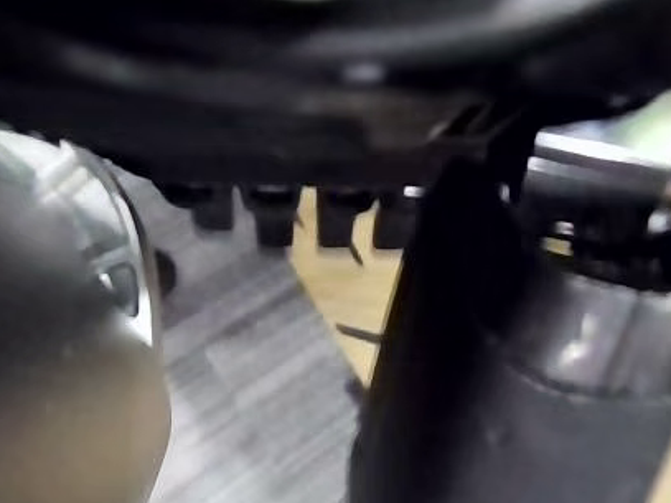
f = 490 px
[request] From where this photo was taken, how far away is the point at (221, 418)?
[1] 18.8 inches
[2] 27.9 inches
[reply] 2
[request] Estimate, in the real 3D scene, the distance from the point at (375, 160) to the point at (254, 353).
[1] 44.9 inches
[2] 74.5 inches
[3] 27.1 inches
[reply] 3
[request] Camera-to-point at (375, 160) range?
[1] 1.7 inches
[2] 1.1 inches
[3] 4.0 inches
[4] 2.6 inches
[reply] 4
